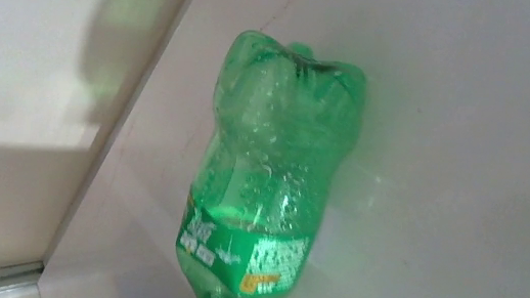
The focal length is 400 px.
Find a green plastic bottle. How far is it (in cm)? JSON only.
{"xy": [286, 109], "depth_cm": 13.9}
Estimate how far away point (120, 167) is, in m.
0.358
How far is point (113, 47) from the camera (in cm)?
30.8
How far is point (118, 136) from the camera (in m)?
0.354
